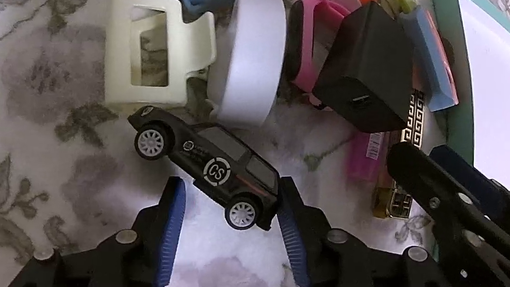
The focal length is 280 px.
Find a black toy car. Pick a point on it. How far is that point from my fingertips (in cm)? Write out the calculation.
Where the fingertips would meet: at (226, 185), depth ≈ 13.1 cm
Black toy car: at (223, 166), depth ≈ 10.2 cm
Ahead = object depth - fingertip depth = 10.2 - 13.1 = -2.9 cm
Right of the fingertips ≈ -0.1 cm
Down from the fingertips ≈ -1.5 cm
Distance = √(ahead² + right² + down²) = √((-2.9)² + (-0.1)² + (-1.5)²) = 3.3 cm
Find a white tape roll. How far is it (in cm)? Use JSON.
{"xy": [244, 76], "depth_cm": 9.9}
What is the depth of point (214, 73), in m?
0.119
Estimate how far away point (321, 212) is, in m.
0.090
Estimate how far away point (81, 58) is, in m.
0.130
